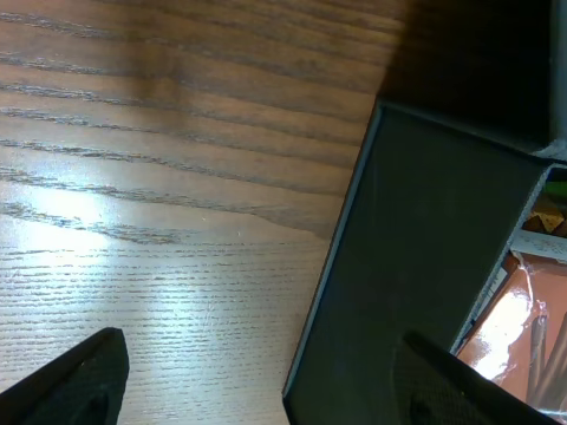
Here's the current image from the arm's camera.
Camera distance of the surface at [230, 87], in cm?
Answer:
14.6
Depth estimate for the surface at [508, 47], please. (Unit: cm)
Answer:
17.4
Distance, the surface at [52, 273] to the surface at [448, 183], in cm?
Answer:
15.9
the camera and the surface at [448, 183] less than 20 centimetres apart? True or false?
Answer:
True
